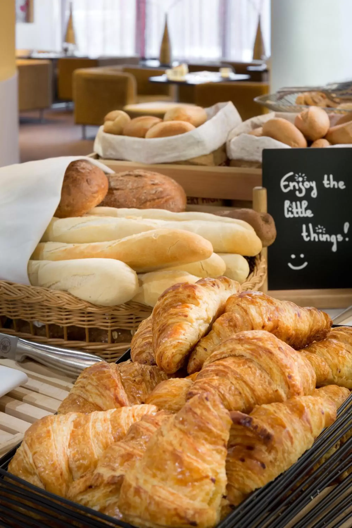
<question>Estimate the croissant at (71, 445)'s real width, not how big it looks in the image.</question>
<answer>Best guess: 6 cm.</answer>
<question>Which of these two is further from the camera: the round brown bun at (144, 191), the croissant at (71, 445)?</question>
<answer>The round brown bun.</answer>
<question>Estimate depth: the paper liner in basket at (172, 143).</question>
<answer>The depth is 175 cm.</answer>
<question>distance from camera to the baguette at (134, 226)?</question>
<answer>I'd say 134 cm.</answer>
